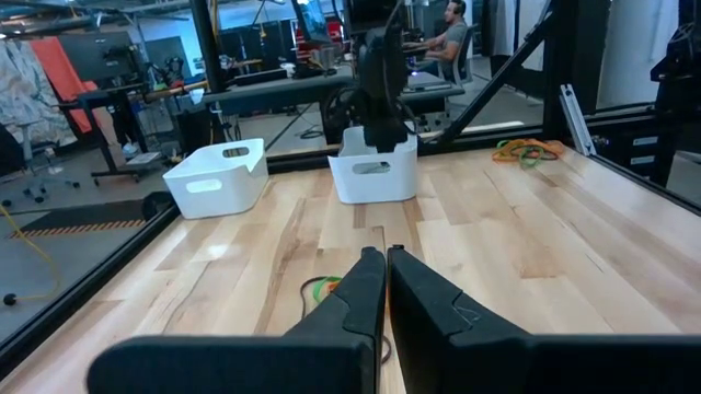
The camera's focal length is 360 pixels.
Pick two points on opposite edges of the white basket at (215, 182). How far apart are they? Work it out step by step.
Physical span ≈ 17.7 cm
Opposite edges: (168, 187), (266, 173)
Span in pixels = √((266 − 168)² + (187 − 173)²) = 99 px
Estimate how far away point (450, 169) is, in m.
0.65
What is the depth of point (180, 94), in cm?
378.4
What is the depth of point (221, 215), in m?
0.60
